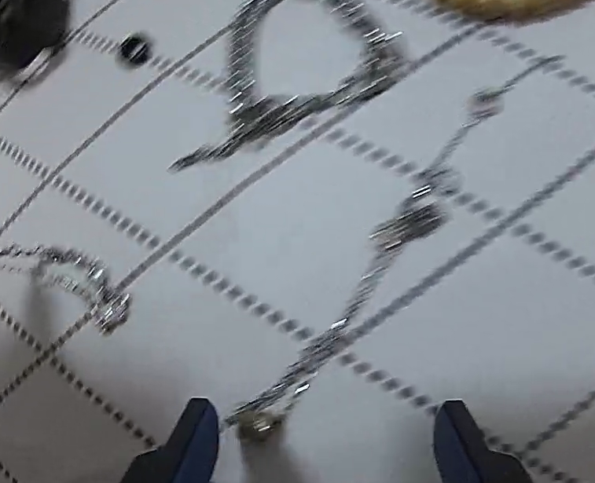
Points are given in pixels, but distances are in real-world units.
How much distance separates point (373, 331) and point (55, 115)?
0.497 feet

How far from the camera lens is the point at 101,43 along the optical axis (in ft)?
0.59

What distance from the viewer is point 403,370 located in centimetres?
13.1

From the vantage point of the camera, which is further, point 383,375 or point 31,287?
point 31,287

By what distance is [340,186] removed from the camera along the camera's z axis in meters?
0.14

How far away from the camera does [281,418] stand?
136 millimetres

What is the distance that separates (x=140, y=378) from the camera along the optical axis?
0.488 feet

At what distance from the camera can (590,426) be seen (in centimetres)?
11.5

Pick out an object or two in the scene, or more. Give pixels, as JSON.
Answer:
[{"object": "thin silver chain", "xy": [45, 262]}]

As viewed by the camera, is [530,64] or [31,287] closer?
[530,64]

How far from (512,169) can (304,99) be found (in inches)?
2.71

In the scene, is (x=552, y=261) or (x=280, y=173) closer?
(x=552, y=261)

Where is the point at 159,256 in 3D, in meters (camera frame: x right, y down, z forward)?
(-0.045, 0.004, 0.155)

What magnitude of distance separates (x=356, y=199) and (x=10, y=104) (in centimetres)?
16.4

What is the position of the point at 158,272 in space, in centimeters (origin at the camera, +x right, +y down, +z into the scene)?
(-4.5, 0.9, 15.4)

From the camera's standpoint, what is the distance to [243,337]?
0.470ft

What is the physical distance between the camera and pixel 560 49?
137 millimetres

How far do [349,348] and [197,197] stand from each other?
0.07m
